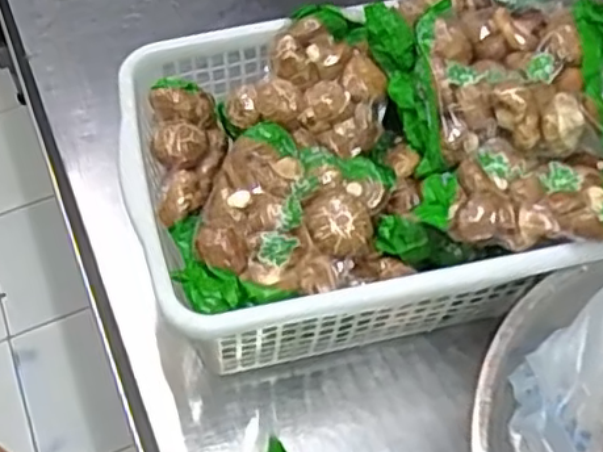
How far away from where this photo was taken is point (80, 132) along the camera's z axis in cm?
79.3

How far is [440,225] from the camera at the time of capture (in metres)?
0.572

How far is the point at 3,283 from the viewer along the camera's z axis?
1626mm

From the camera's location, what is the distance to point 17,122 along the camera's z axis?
6.164 ft

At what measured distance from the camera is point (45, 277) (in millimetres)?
1629

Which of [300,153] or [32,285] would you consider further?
[32,285]

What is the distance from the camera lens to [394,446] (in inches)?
24.99

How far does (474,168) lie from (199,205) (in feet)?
0.702

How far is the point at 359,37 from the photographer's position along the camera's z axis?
655 mm

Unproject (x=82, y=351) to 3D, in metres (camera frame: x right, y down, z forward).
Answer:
(-0.442, 0.250, 1.556)

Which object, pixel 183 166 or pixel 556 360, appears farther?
pixel 183 166

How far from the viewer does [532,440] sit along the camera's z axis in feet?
1.544

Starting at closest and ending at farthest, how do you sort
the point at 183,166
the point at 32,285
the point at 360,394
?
the point at 183,166, the point at 360,394, the point at 32,285

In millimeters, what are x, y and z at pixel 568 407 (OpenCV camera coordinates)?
(160, 108, 499)

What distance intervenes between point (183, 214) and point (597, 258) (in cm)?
29.8

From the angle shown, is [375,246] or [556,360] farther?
[375,246]

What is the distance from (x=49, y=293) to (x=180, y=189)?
112.5 centimetres

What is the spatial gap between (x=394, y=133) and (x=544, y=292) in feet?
0.663

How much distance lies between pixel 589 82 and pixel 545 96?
3.5 cm

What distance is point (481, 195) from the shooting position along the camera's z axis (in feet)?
1.816

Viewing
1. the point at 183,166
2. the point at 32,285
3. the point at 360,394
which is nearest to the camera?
the point at 183,166

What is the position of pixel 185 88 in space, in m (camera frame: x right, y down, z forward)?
(-0.093, -0.110, 0.606)

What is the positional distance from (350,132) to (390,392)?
0.712ft
